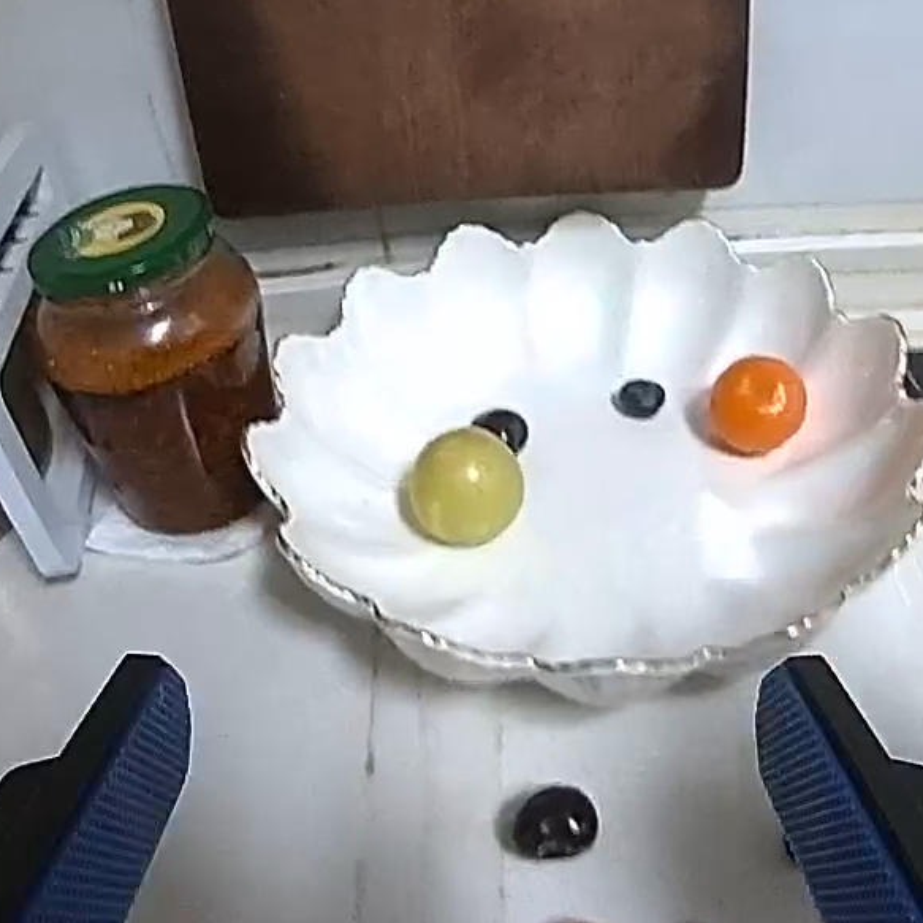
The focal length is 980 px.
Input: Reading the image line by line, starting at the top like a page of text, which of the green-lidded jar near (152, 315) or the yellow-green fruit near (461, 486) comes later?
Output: the yellow-green fruit
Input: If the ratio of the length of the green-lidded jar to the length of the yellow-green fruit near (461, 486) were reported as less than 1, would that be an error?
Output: yes
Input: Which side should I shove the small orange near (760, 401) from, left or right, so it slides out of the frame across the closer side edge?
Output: left
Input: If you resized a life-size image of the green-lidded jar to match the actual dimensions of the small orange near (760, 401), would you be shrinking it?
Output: yes
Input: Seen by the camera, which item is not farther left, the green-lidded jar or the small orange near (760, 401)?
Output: the small orange
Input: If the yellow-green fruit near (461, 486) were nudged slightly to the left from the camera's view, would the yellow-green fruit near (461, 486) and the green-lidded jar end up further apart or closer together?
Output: closer together
